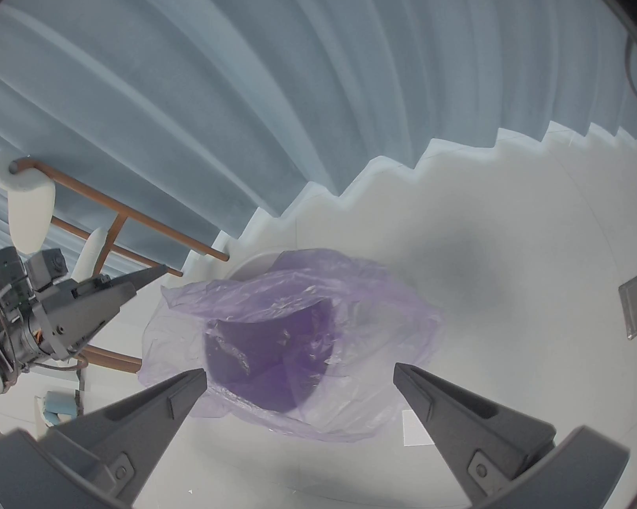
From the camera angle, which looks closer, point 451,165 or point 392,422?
point 392,422

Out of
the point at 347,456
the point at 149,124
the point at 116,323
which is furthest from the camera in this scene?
the point at 116,323

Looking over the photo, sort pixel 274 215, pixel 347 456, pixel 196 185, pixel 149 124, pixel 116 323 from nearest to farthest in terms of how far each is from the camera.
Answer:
pixel 347 456
pixel 149 124
pixel 196 185
pixel 274 215
pixel 116 323

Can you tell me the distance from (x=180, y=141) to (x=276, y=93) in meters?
0.300

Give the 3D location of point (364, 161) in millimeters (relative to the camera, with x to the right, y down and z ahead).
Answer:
(124, -249, 520)

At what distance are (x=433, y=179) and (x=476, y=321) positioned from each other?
0.332 metres

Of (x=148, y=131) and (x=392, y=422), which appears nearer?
(x=392, y=422)

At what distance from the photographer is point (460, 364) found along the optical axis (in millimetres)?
285

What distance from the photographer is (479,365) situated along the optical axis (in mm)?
269

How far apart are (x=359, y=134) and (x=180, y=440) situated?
1.147 metres

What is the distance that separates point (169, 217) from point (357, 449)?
82.5 cm

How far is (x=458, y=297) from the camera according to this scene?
335 millimetres

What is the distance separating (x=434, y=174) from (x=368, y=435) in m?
0.588

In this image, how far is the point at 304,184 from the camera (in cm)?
60.1

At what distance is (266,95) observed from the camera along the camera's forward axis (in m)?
0.330

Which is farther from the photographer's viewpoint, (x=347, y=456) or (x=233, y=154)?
(x=233, y=154)

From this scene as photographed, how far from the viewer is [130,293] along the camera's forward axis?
0.509 ft

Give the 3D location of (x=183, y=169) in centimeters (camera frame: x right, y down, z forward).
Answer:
(-35.5, -23.5, 45.9)

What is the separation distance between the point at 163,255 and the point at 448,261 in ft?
3.214

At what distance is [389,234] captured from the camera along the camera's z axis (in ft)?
1.490

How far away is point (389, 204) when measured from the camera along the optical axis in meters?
0.484

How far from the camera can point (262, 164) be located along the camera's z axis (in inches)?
19.08

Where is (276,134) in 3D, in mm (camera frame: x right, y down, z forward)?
(-97, -295, 456)
